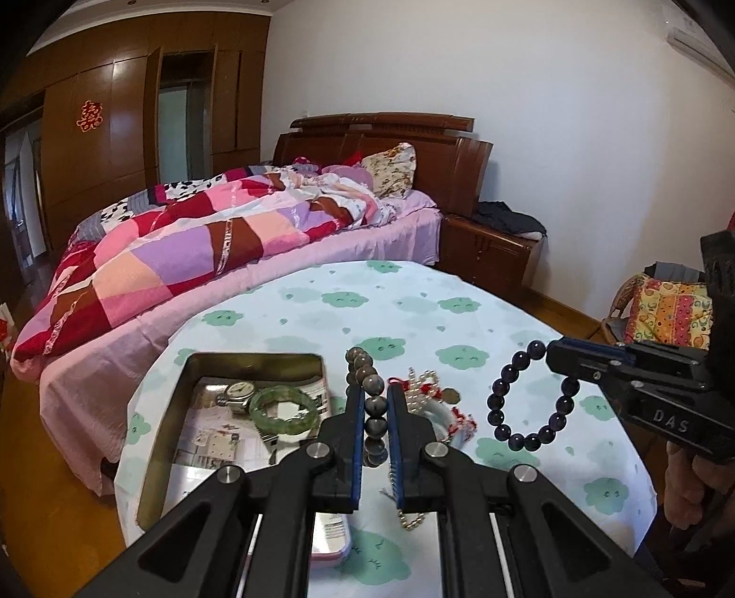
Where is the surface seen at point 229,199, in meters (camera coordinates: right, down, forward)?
(-0.581, -0.428, 1.087)

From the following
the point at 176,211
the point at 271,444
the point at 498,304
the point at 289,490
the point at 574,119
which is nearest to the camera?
the point at 289,490

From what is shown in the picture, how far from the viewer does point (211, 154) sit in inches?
101.20

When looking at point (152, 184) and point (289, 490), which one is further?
point (152, 184)

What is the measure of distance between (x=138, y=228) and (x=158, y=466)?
99.4cm

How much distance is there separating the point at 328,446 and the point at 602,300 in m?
1.929

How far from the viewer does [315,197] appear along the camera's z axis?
1286mm

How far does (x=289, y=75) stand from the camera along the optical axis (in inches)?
92.60

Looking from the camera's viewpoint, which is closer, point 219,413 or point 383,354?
point 219,413

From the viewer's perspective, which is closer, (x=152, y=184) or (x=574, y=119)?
(x=574, y=119)

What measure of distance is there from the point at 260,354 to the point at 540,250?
1630mm

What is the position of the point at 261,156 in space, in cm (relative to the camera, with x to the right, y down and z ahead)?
(-130.6, -176.9, 312.9)

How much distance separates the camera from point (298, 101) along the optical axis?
2.428 metres

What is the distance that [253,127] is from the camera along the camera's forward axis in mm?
2880

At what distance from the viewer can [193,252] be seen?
75.2 cm

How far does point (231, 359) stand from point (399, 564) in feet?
0.813

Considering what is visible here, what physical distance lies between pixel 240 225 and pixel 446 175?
1.194 m

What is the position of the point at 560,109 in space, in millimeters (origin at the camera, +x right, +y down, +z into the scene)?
(1083, -1107, 1124)

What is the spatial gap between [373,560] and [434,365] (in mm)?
237

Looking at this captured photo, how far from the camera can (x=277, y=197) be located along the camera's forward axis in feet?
3.940

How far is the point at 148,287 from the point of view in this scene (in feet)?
2.086

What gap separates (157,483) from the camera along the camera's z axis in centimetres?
14.8

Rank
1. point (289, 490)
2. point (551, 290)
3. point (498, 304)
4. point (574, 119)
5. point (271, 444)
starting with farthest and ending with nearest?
point (551, 290) → point (574, 119) → point (498, 304) → point (271, 444) → point (289, 490)
